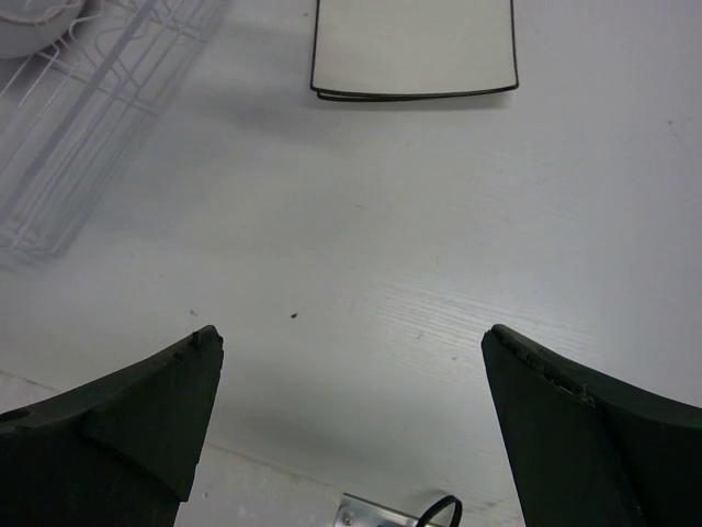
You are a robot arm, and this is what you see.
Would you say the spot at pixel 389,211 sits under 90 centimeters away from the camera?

yes

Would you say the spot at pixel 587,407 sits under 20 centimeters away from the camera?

yes

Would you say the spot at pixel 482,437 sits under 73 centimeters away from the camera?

yes

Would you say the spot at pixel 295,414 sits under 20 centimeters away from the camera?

no

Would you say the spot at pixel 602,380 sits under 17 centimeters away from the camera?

yes

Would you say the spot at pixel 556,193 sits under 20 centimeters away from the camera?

no

